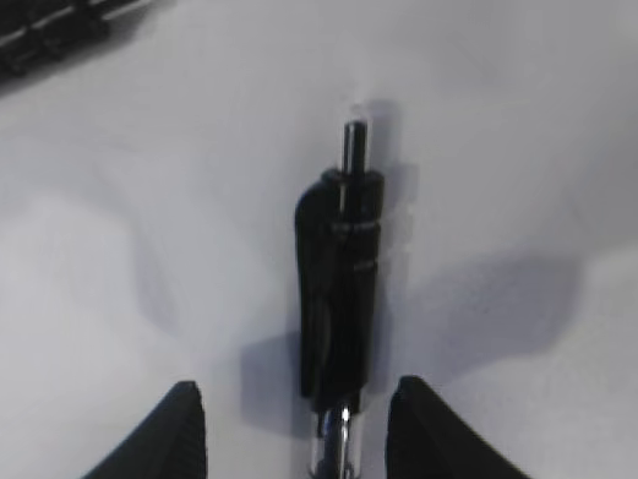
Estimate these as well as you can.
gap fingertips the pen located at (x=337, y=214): 40 mm.
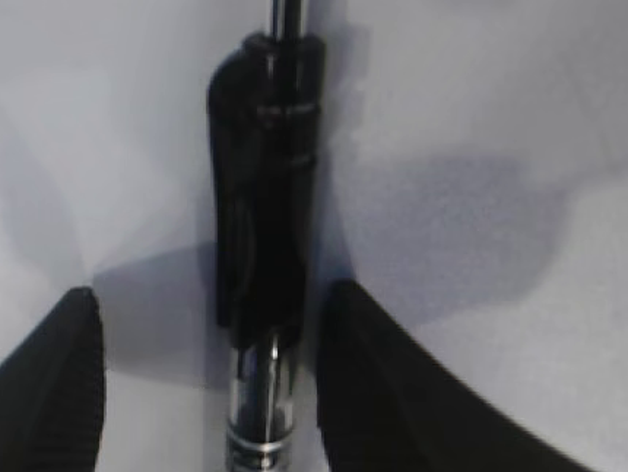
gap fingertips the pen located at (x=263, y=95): 44 mm.
